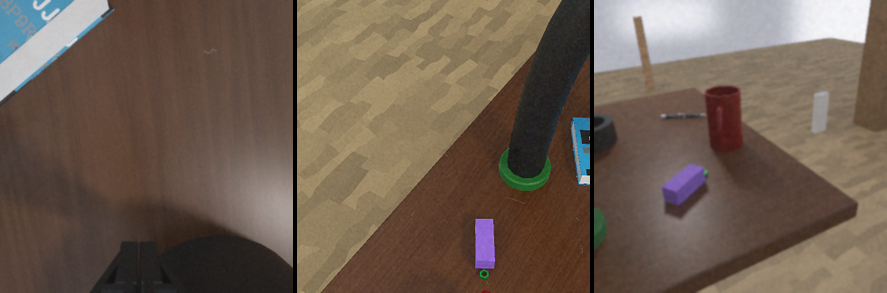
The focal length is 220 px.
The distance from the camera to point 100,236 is 11.9 centimeters.
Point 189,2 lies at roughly 11.1 centimeters from the camera.
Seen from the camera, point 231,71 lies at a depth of 11.5 centimeters.
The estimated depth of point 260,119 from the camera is 11.9 centimeters.
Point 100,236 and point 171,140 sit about 6.4 centimeters from each other.
